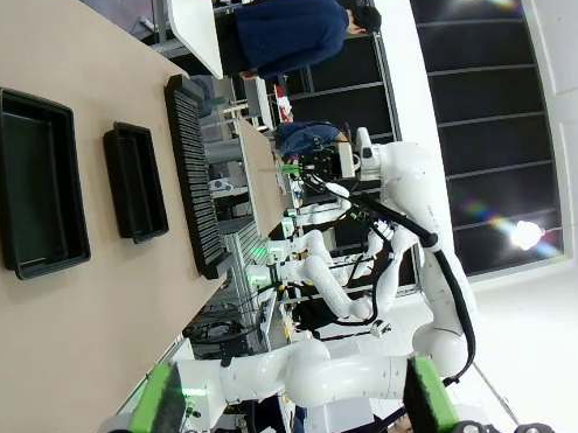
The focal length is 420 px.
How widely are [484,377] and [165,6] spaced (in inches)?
152.56

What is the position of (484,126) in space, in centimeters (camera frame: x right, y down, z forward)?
(270.3, -127.4, 536.4)

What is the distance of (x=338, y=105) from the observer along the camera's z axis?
18.016 feet

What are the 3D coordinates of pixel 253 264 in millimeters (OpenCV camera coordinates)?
(-182, 248, 2179)

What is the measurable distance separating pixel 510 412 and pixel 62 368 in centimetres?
370.1

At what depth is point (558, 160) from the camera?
5.25m

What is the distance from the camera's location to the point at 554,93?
502.4cm

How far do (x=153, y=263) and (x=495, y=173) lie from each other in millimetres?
5738

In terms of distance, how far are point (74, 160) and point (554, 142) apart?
6411 mm

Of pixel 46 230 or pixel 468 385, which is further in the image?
pixel 468 385

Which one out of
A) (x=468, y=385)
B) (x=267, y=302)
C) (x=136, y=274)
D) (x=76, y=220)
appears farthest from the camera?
(x=468, y=385)

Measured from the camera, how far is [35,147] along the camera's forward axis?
421 mm

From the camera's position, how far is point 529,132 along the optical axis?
17.457 feet

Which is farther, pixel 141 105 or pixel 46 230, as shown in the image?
pixel 141 105

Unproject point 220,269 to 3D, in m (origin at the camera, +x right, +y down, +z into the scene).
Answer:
(-0.167, 0.127, 1.011)

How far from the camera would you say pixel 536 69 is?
16.907 feet

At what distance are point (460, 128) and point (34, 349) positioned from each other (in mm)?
5822

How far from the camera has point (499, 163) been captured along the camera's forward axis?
5.43 metres

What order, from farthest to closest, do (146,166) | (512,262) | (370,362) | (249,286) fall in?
(512,262) > (249,286) > (370,362) > (146,166)

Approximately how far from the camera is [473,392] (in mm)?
3502

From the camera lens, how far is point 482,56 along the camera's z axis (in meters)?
5.20

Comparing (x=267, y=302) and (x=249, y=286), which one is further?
(x=267, y=302)

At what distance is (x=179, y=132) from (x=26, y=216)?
56.9 cm
